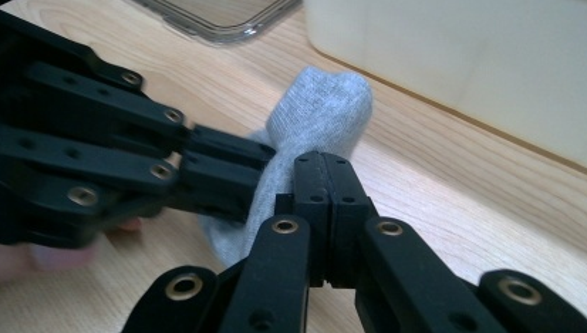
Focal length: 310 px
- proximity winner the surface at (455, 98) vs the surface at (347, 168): The surface at (347, 168).
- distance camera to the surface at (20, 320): 0.129 m.
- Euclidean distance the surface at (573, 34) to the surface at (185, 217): 0.170 m.
